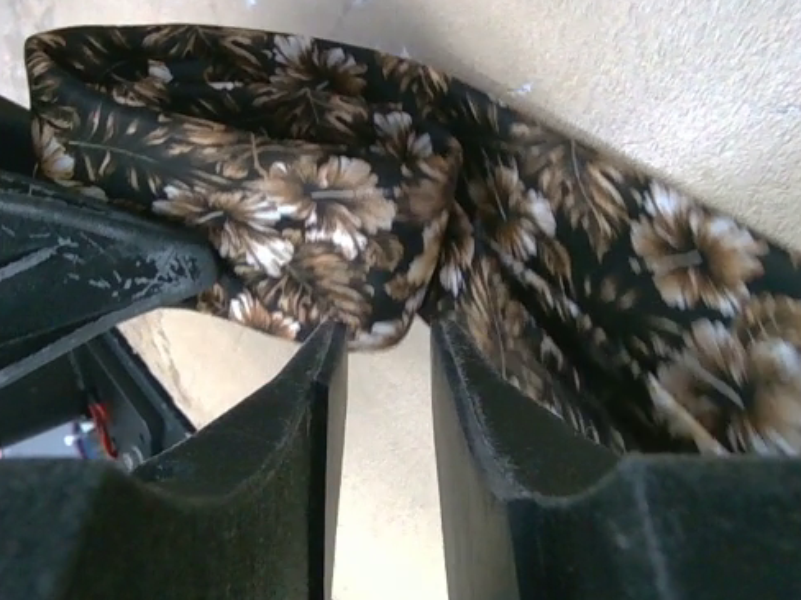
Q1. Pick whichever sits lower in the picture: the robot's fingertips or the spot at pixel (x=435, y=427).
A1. the spot at pixel (x=435, y=427)

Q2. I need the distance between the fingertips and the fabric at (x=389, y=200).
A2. 1.1 inches

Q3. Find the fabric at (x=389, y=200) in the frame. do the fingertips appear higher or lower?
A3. lower

